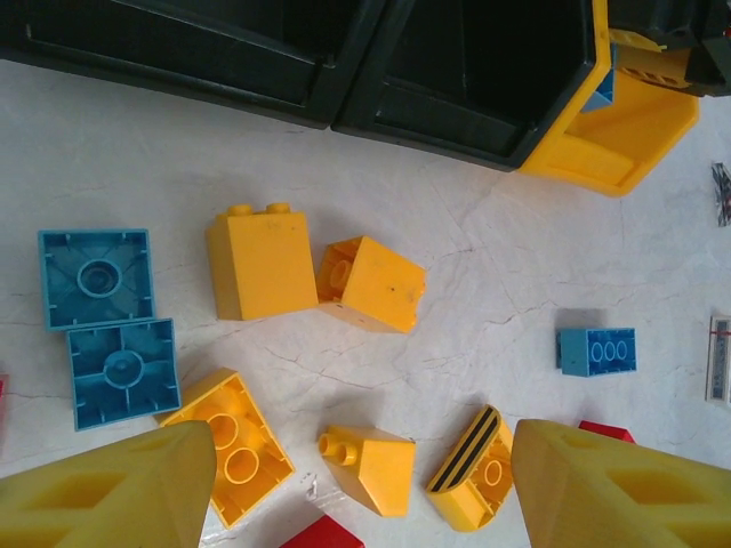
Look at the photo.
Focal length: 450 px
After an up-down flip of the picture, where would the striped yellow lego at <474, 461> sit relative to the hollow yellow brick at <234, 440>: left or right?
A. left B. right
-> B
Keeping the sloped yellow lego at <372, 461> visible while masking the hollow yellow brick at <234, 440>, from which side of the image should a card slide in: left or right?
A. left B. right
-> A
Would shifting the gripper to the right, as the camera sees it, shrink its sideways misalignment with the striped yellow lego at <474, 461>?
A. yes B. no
-> A
